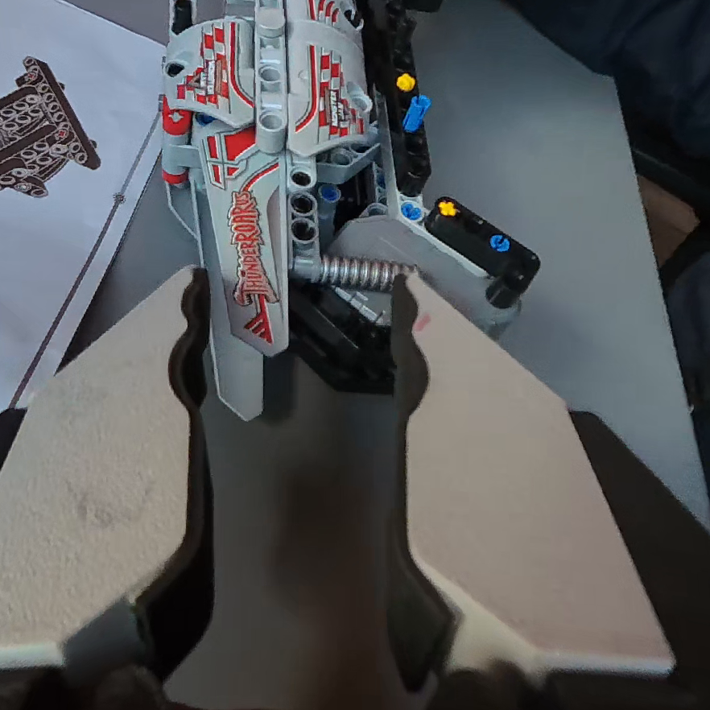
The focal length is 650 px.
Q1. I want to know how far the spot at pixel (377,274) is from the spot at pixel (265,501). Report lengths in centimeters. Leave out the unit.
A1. 7

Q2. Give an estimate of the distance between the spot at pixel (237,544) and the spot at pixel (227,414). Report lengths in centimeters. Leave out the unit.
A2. 4

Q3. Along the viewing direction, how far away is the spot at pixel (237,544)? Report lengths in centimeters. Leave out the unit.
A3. 16

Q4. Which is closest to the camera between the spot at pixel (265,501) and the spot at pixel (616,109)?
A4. spot at pixel (265,501)

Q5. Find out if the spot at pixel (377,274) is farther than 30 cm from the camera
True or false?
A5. False.

